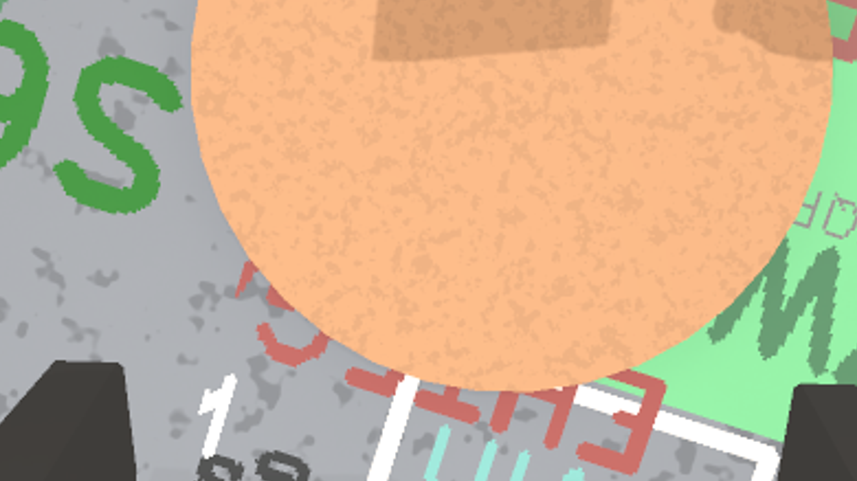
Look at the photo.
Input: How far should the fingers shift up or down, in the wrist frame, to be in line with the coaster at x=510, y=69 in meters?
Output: up: 0.004
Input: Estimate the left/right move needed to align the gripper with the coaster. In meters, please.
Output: right: 0.008
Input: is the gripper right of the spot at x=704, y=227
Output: nope
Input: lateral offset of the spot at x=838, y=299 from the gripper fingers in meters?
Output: right: 0.063
